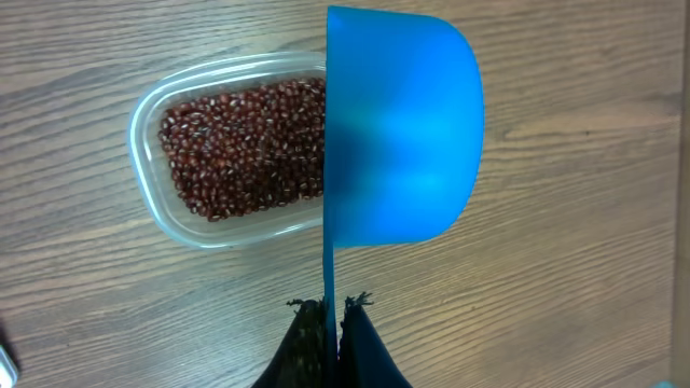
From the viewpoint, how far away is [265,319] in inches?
13.00

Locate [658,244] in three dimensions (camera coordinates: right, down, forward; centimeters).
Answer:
(42.1, 6.9, 46.1)

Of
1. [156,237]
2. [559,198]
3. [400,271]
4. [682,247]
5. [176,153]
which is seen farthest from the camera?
[682,247]

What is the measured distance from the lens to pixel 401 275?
362 millimetres

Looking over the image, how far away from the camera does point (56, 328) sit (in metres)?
0.282

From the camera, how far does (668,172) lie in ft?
1.449

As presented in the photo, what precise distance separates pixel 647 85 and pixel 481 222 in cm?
26.2

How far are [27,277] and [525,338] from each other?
1.671ft

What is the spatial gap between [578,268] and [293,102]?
40.2 centimetres

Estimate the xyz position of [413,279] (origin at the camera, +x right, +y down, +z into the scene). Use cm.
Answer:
(7.5, 9.2, 36.7)

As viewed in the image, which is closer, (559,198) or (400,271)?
(400,271)

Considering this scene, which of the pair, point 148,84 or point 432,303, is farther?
point 432,303

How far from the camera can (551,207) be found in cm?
40.0

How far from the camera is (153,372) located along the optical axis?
0.310 metres

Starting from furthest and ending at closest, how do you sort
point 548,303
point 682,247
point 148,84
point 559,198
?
point 682,247
point 548,303
point 559,198
point 148,84

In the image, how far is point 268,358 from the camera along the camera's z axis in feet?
1.111

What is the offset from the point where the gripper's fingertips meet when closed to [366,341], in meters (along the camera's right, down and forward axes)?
(0.005, -0.005, -0.026)

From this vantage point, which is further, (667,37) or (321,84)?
(667,37)

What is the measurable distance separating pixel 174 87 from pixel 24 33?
0.132 m

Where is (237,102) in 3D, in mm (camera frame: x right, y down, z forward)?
(-78, -66, 259)

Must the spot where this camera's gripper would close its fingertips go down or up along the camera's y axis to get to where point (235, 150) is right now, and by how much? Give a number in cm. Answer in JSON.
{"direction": "up", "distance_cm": 6.7}

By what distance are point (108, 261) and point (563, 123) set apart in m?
0.466

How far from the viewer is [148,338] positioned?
0.997 feet

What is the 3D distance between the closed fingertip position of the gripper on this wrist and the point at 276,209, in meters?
0.187

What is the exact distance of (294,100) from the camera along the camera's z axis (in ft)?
0.874

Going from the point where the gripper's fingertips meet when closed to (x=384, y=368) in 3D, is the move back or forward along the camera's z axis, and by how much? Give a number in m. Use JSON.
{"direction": "back", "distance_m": 0.035}

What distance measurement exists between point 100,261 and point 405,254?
0.895ft
